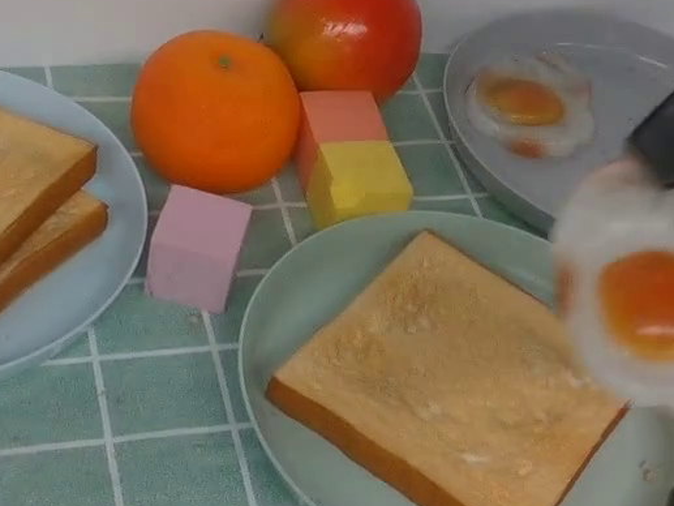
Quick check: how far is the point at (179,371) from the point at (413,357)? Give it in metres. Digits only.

0.10

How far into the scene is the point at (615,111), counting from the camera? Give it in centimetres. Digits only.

65

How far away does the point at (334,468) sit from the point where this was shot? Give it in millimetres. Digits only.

450

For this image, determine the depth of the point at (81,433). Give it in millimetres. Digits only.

455

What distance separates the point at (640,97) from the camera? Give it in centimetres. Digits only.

67

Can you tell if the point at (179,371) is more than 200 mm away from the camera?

yep

